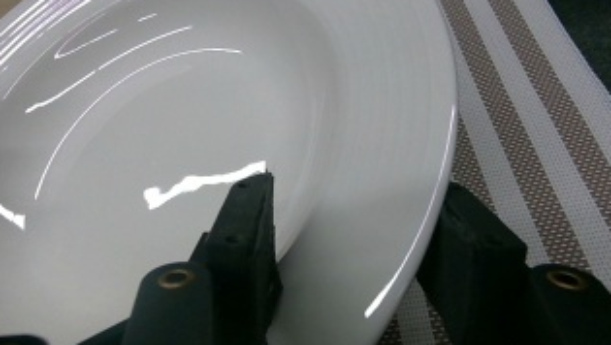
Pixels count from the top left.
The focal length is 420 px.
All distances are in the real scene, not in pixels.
A straight line from the point at (109, 74) to the point at (408, 200) would be 16 centimeters long.
The point at (408, 200) has a depth from the camera of 8 centimeters.
Along the camera's viewing axis, the point at (30, 258) is 15 centimeters out.
The distance between the lens and the point at (567, 64) is 19 centimeters.
The point at (109, 74) is at a depth of 19 centimeters.
The difference in camera distance, the point at (61, 90) minus the point at (70, 249), is 3 centimeters.
